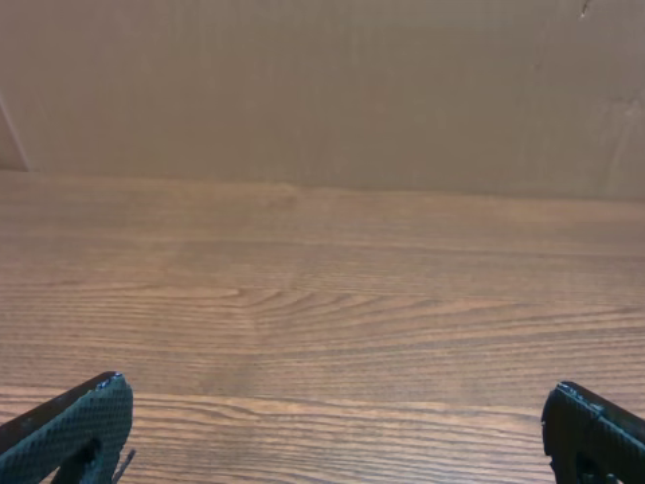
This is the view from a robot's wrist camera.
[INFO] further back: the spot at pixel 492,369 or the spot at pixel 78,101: The spot at pixel 78,101.
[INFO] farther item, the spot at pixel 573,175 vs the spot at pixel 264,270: The spot at pixel 573,175.
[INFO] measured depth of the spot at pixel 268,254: 45 cm.
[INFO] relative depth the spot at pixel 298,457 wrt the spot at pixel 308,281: -15 cm.
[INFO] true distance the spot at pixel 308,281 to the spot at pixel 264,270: 5 cm.
